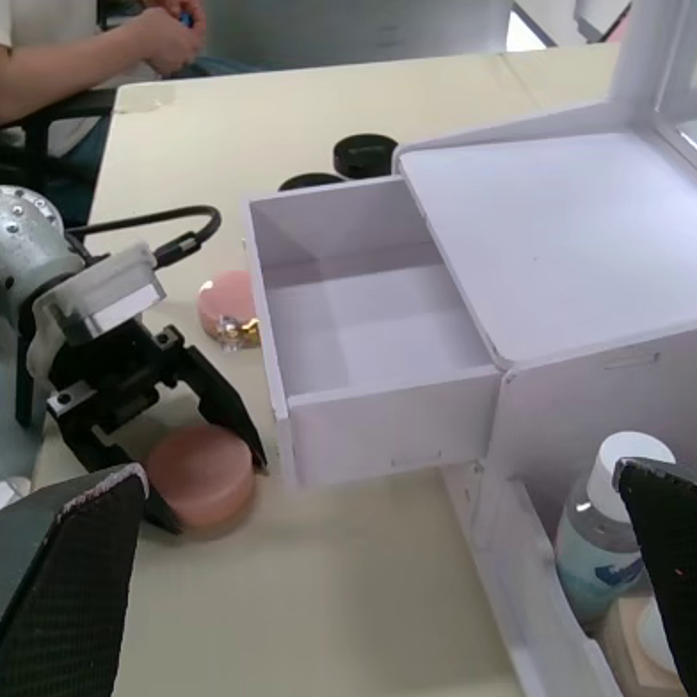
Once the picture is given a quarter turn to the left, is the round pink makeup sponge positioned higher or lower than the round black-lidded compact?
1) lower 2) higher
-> 1) lower
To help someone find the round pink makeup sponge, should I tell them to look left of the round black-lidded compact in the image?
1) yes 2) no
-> 1) yes
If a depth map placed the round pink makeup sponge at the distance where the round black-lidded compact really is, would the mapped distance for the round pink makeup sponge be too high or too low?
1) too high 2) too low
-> 1) too high
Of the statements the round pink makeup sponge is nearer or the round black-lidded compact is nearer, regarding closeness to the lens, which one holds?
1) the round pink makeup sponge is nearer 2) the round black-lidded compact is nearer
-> 1) the round pink makeup sponge is nearer
